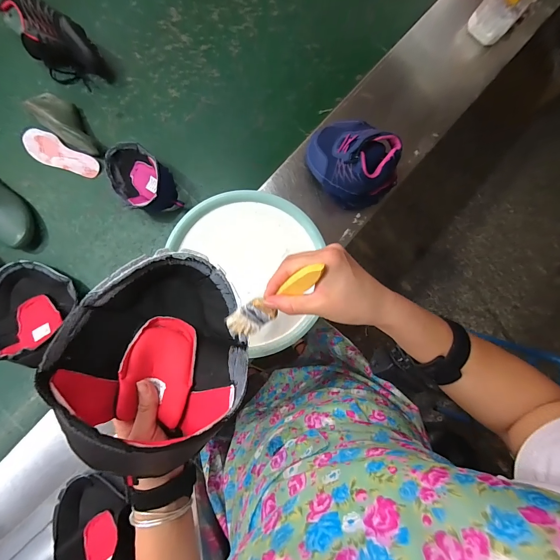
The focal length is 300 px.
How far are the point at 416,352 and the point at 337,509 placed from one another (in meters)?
0.17

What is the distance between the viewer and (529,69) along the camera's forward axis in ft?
4.21

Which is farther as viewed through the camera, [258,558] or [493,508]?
[258,558]

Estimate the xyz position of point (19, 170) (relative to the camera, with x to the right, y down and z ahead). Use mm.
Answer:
(-577, -243, 658)

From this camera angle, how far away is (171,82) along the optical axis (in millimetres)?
698

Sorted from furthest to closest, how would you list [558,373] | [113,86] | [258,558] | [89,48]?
[558,373], [113,86], [89,48], [258,558]

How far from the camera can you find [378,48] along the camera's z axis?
0.78 m

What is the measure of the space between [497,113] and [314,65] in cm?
123.0

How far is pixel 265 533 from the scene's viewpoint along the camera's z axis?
0.25 meters

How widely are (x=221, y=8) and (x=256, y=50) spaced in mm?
134

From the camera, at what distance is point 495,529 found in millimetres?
168

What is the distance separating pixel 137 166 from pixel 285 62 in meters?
0.43

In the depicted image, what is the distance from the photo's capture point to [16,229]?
2.061 ft

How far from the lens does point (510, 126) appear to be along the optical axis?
1394mm

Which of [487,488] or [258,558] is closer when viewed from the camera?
[487,488]

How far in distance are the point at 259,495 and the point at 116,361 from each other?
207 mm

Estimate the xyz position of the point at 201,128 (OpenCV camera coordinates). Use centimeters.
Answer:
(-18.4, -35.5, 69.9)

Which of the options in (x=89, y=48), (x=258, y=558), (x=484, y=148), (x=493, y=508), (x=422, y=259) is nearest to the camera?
(x=493, y=508)

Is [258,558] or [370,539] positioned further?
[258,558]

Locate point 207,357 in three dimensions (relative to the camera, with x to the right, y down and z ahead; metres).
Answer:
(-0.084, 0.090, 0.346)

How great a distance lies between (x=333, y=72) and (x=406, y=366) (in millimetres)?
731

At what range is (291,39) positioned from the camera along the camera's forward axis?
727mm

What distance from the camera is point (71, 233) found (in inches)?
26.14
